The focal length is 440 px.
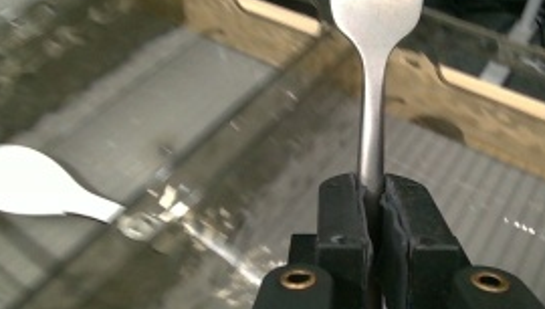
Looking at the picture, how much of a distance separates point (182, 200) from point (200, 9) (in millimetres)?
247

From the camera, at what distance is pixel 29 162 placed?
0.291 metres

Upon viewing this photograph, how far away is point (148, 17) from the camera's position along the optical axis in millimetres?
420

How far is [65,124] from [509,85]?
0.304m

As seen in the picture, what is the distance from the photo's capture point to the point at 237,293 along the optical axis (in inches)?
9.21

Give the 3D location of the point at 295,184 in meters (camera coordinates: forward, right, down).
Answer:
(0.262, 0.015, 0.018)

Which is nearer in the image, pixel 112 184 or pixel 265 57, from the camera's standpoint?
pixel 112 184

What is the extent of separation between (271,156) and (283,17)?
0.500 feet

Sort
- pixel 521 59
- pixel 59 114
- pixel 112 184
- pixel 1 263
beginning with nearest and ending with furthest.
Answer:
pixel 521 59
pixel 1 263
pixel 112 184
pixel 59 114

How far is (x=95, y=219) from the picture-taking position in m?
0.277

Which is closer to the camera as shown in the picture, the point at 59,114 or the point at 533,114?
the point at 533,114

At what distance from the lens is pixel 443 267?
0.070 metres

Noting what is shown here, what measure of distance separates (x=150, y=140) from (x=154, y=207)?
0.454ft

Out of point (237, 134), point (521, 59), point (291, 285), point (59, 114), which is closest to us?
point (291, 285)

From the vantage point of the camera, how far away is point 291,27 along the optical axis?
0.337 meters

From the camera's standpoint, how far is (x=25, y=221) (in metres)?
0.286

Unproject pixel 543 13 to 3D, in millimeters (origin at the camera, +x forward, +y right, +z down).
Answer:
(1426, 932, -488)

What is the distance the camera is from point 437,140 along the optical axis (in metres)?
0.291

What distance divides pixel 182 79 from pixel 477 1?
1505 millimetres

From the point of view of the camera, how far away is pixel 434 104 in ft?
0.960

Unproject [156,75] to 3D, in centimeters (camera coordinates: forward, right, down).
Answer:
(36.7, -9.1, -6.2)

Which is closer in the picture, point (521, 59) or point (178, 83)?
point (521, 59)
